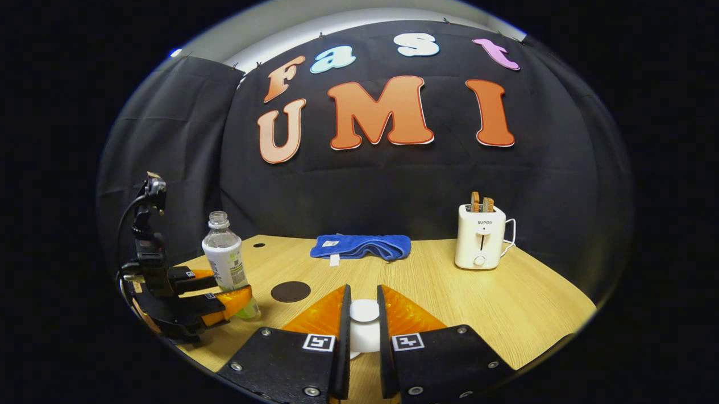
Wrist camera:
distance camera point (394, 333)
(Unit: meters) A rough figure will do. Format: JSON -> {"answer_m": 0.07}
Is point (476, 187) nearer than 0.3 m to the camera or not? Format: JSON -> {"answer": false}
Does point (314, 241) sit beyond the 1 m mark from the camera? Format: JSON -> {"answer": false}
How much larger is the depth of point (324, 171) than that of point (223, 257) (meters)? A rough figure will do. Format: JSON -> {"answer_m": 0.50}
